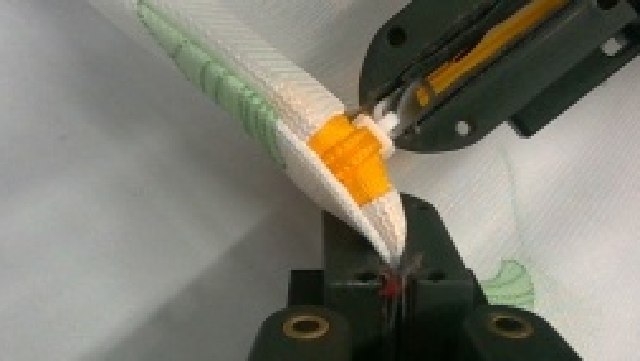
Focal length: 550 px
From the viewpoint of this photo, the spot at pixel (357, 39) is 14 centimeters away.
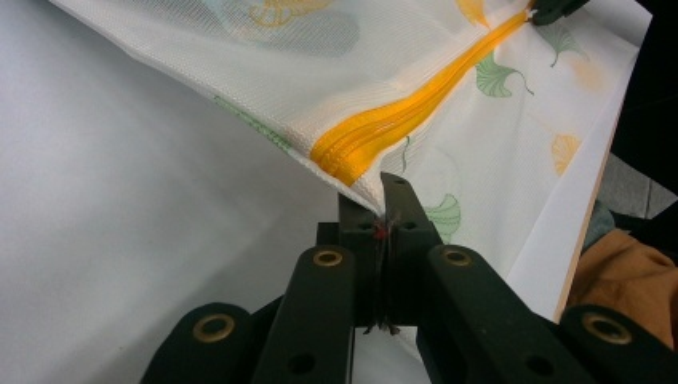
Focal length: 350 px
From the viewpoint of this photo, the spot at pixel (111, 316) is 10 centimeters away.
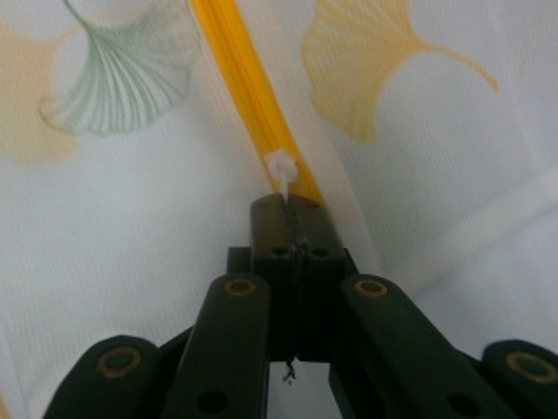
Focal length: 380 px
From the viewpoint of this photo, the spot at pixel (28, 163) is 11 centimeters away.
